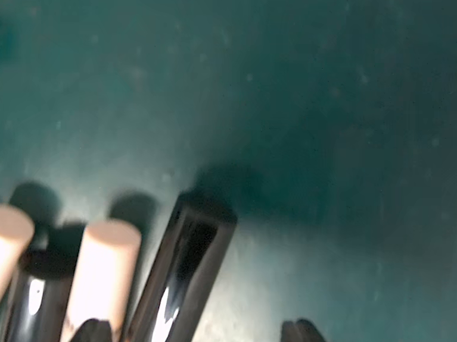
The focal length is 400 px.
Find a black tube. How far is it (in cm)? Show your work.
Location: (200, 227)
Edges: (134, 312), (193, 334)
Size in the image = √((193 − 134)² + (334 − 312)²) = 63 px
Actual size ≈ 1.9 cm
Distance = focal length × actual size / size in the image = 400 × 1.9 / 63 = 12.1 cm
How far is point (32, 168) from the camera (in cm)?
14.7
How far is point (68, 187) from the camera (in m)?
0.145
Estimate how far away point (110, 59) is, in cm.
13.8
